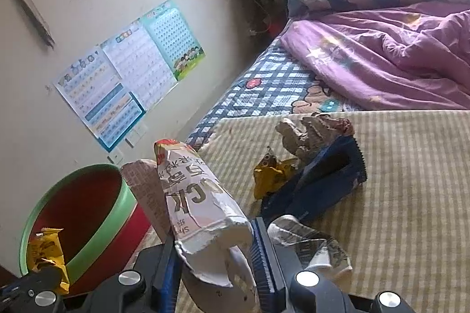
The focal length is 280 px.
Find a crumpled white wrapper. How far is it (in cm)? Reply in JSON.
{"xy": [311, 247], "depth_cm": 20.8}
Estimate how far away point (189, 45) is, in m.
2.09
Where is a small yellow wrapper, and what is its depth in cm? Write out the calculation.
Location: (272, 175)
Edges: (255, 199), (279, 161)
Size in pixels = sqrt((279 - 255)**2 + (199 - 161)**2) = 45 px
True size ~ 5.1 cm
Depth = focal length * true size / size in pixels = 280 * 5.1 / 45 = 31.7 cm
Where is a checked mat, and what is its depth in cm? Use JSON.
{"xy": [442, 215], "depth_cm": 19.1}
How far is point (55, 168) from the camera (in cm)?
139.0
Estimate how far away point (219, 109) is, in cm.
118.3
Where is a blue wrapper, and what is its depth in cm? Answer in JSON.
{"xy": [320, 184], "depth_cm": 24.0}
